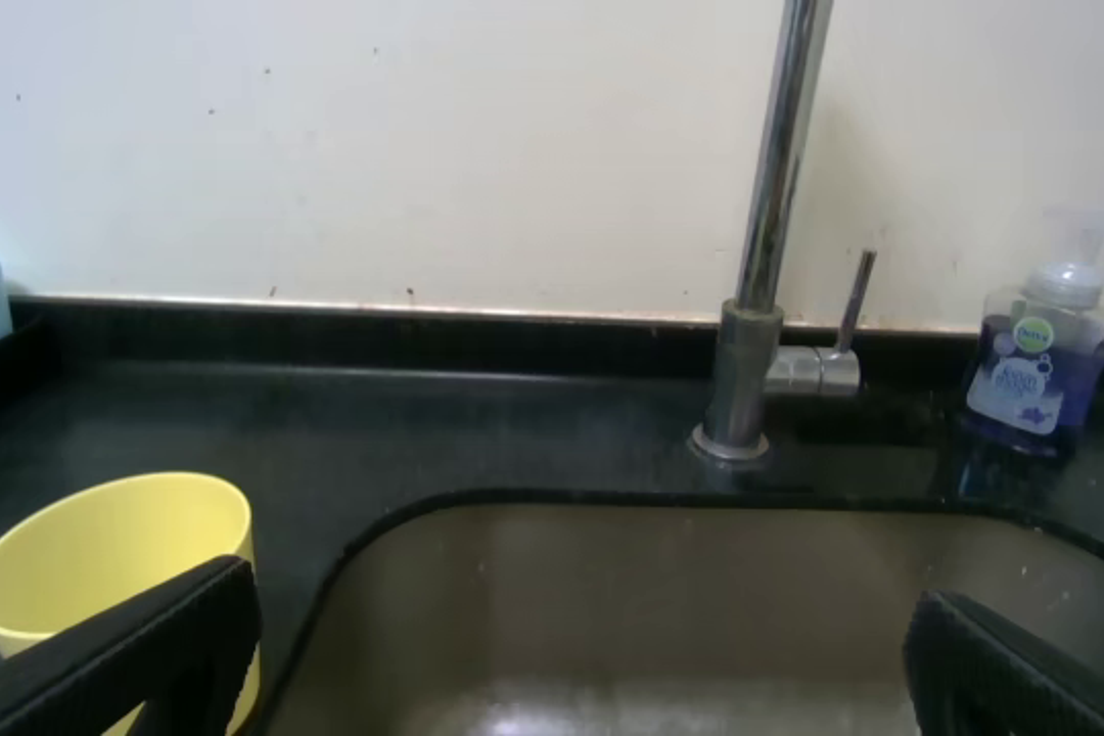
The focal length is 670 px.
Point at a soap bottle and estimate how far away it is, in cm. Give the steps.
Location: (1049, 336)
Endpoints: (999, 443), (1099, 219)
Apparent size = √((1099 - 999)² + (443 - 219)²) = 245 px
Actual size ≈ 12.5 cm
Distance = focal length × actual size / apparent size = 670 × 12.5 / 245 = 34.2 cm
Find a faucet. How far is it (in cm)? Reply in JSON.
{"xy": [759, 369], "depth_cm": 33.1}
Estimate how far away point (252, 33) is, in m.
0.372
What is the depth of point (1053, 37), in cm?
35.9
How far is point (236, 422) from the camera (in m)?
0.390
